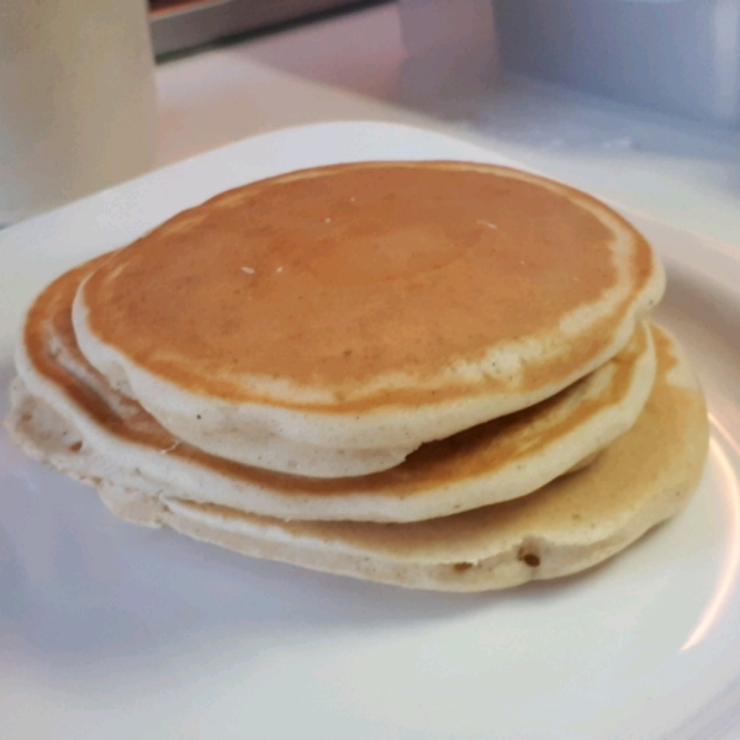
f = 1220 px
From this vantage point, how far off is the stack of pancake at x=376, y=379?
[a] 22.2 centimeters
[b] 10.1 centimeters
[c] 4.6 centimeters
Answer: [a]
